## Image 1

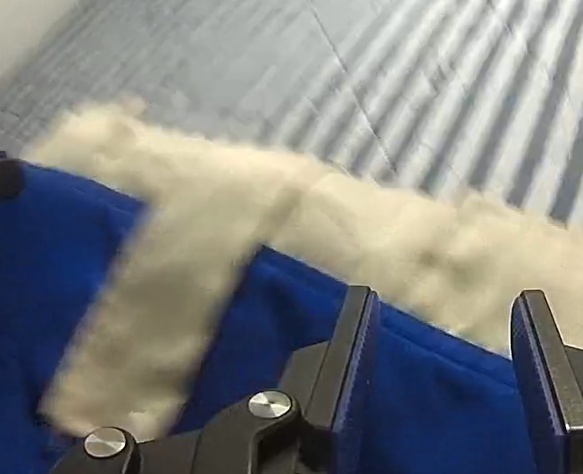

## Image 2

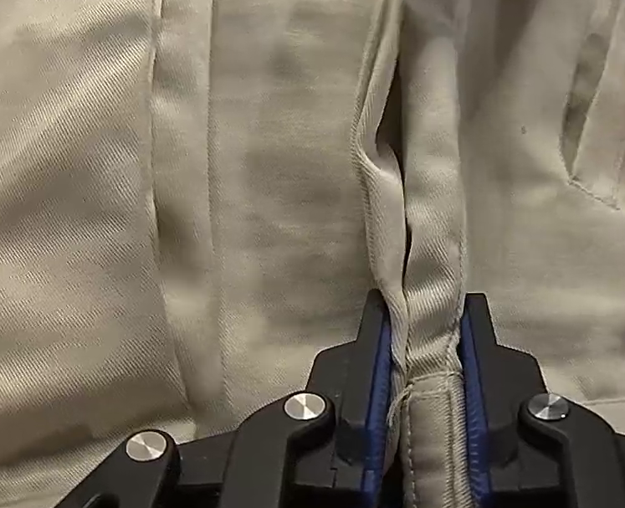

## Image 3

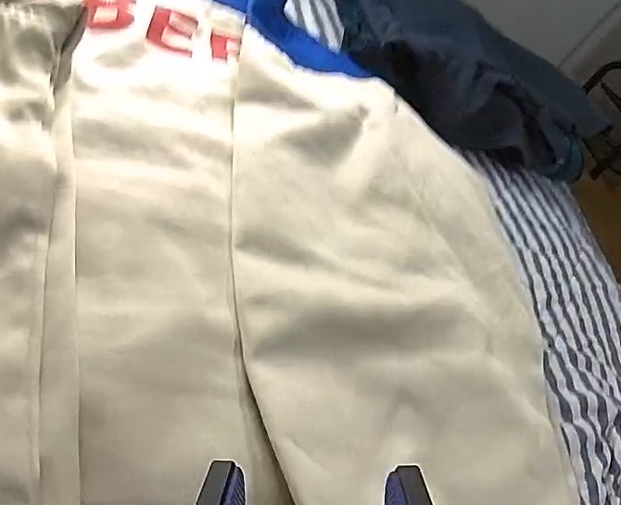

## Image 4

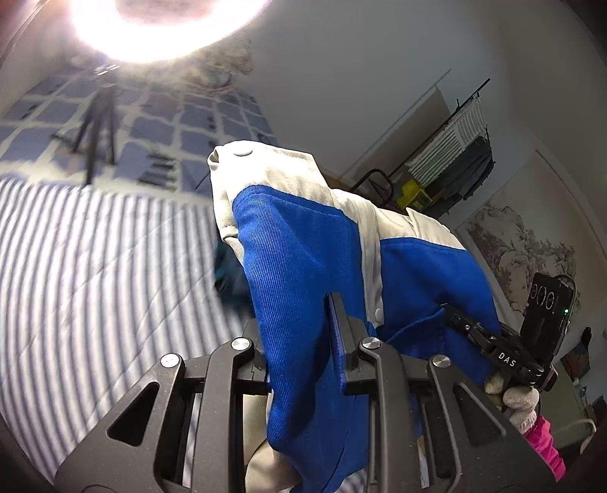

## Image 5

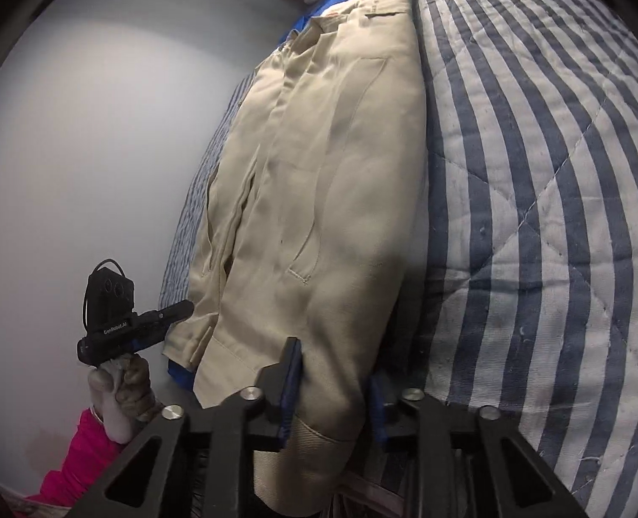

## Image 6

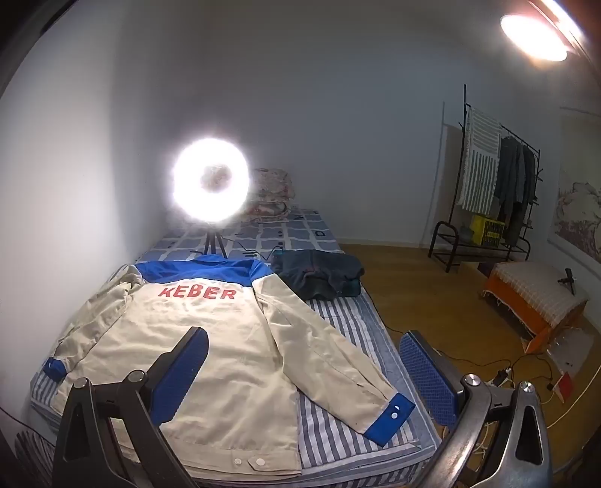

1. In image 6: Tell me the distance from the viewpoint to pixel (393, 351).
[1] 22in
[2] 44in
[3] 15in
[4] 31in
1
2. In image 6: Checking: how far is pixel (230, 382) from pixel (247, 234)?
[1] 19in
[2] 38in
2
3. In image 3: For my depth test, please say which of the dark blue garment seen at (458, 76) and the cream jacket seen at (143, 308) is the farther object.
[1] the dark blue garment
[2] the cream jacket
1
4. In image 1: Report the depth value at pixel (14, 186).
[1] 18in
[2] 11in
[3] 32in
2
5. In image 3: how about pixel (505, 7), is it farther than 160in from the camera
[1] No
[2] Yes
1
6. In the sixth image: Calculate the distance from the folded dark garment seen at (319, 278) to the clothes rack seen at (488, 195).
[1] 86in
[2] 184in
1
